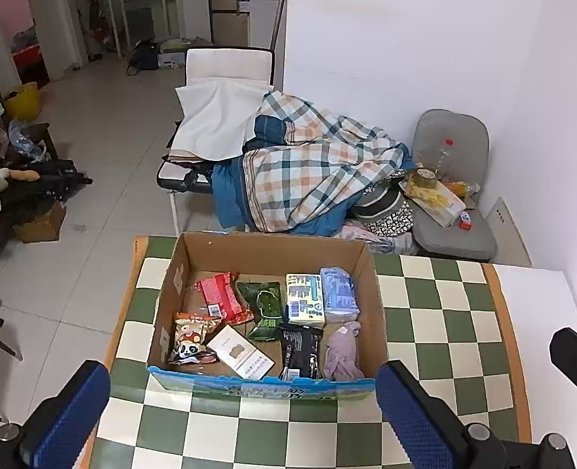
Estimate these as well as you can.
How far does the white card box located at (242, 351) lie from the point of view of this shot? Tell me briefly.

Around 0.500 m.

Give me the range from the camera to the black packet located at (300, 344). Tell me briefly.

Somewhere near 0.499 m.

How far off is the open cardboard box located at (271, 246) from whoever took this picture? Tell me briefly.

Roughly 0.574 m.

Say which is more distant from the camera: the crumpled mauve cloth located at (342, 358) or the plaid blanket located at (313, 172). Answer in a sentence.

The farther one is the plaid blanket.

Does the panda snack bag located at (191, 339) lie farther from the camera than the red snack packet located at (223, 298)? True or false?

false

